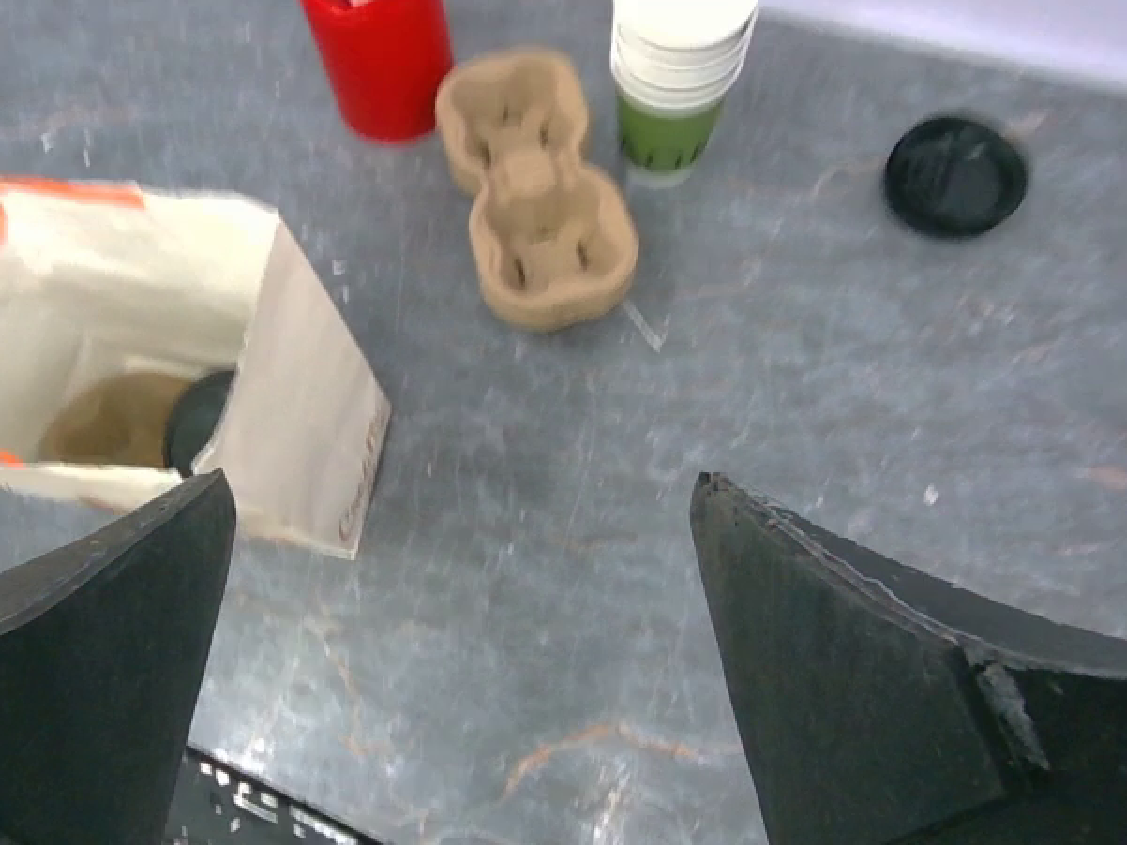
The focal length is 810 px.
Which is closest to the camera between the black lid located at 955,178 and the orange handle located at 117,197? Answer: the orange handle
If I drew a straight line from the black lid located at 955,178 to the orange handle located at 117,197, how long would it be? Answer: 56.3 cm
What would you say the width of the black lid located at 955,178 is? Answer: 9.3 cm
